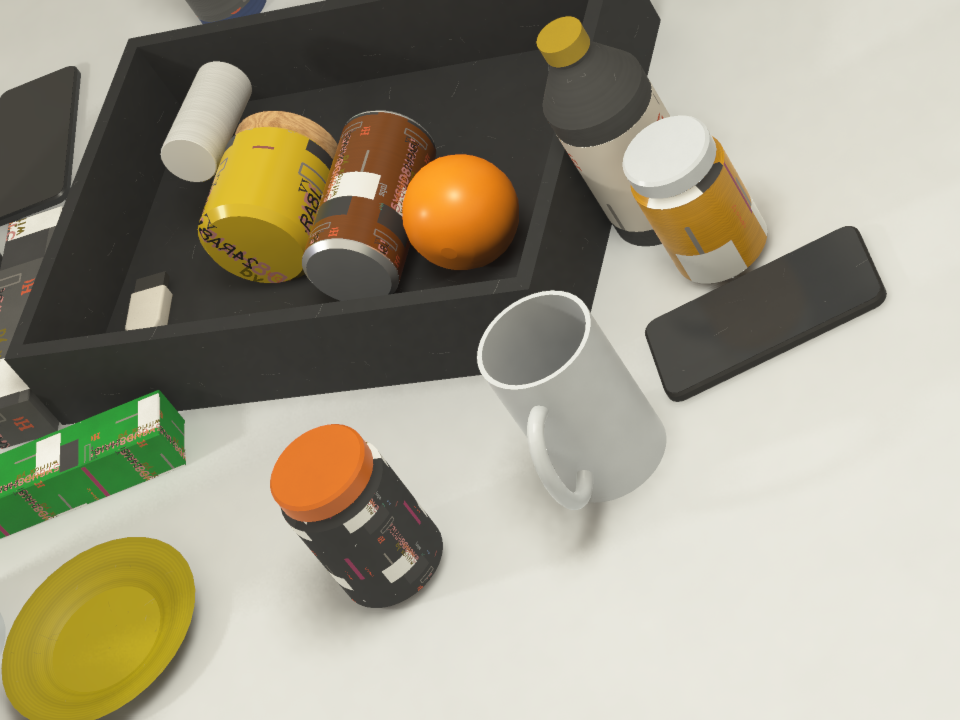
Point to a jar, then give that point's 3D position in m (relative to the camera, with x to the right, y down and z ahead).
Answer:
[694,199], at (0.129, -0.097, 1.714)

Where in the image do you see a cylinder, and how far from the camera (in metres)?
(206, 121), 1.956 metres

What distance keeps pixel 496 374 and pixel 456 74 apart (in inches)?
15.87

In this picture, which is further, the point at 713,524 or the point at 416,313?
the point at 416,313

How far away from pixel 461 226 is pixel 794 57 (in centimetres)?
25.2

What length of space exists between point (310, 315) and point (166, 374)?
0.448 ft

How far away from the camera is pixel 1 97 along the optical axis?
224.2 cm

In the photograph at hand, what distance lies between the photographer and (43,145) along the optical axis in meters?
2.18

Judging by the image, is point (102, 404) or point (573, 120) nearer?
point (573, 120)

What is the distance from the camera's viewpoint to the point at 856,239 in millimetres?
1733

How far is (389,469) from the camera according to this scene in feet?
5.53

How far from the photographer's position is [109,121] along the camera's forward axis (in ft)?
6.69

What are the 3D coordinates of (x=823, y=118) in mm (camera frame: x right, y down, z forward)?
(221, -155, 1825)

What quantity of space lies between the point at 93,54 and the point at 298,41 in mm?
265

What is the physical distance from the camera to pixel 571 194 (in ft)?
5.91

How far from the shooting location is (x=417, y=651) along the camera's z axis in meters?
1.69

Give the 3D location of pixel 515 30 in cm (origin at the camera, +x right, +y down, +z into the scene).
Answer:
(2.5, -23.0, 198.1)

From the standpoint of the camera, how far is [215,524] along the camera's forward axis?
1.84 metres

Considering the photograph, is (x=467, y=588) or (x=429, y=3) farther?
(x=429, y=3)
